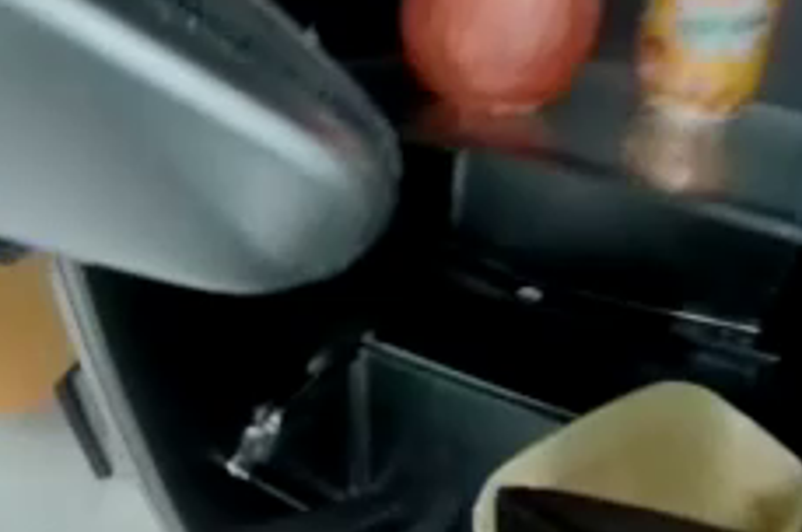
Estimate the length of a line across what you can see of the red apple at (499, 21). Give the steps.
Actual span ≈ 7.5 cm
Edges: (401, 21), (600, 21)
Span in pixels = 600 - 401 = 199 px
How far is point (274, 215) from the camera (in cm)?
6.8
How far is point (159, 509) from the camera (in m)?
0.23
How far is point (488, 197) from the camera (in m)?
0.41
